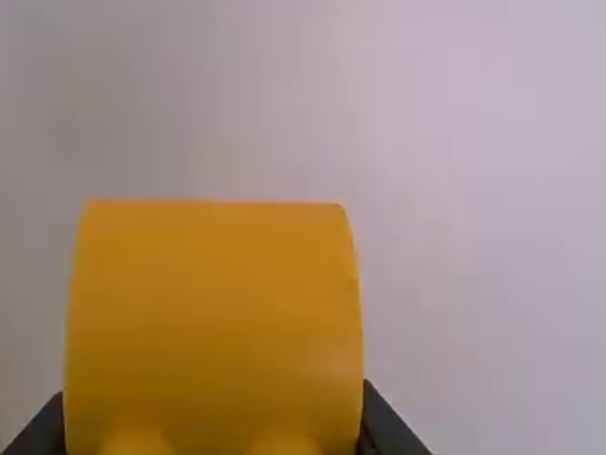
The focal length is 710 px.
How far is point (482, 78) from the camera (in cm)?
15.2
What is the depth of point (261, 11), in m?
0.151
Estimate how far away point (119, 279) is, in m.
0.079
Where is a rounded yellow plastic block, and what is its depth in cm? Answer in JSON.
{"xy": [213, 398], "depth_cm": 7.6}
